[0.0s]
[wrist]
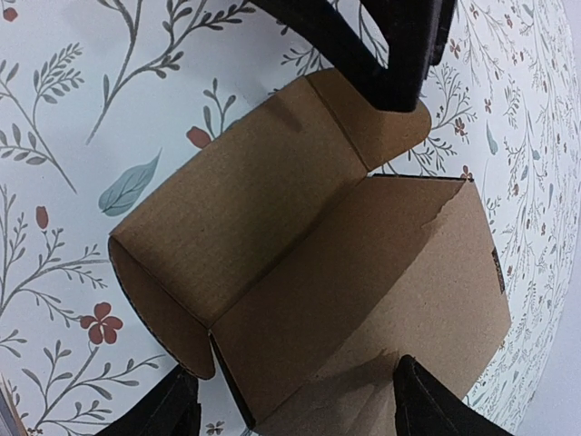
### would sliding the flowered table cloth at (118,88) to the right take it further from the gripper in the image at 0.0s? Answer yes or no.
No

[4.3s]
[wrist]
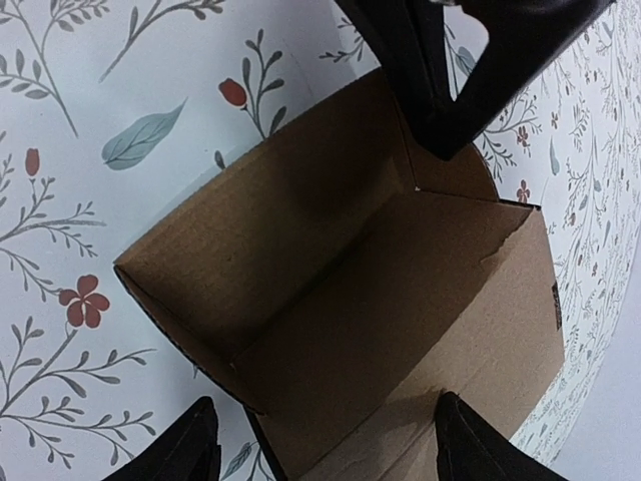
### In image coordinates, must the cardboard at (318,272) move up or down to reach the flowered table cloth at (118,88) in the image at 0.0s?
Up

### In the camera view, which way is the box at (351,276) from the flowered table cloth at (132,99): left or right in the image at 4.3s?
Right

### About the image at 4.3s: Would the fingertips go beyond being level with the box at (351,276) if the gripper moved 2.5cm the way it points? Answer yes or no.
No

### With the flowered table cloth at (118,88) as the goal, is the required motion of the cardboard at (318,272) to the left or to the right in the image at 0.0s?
Left

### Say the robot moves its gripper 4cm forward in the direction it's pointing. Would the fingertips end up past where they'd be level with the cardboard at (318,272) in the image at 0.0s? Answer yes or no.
Yes

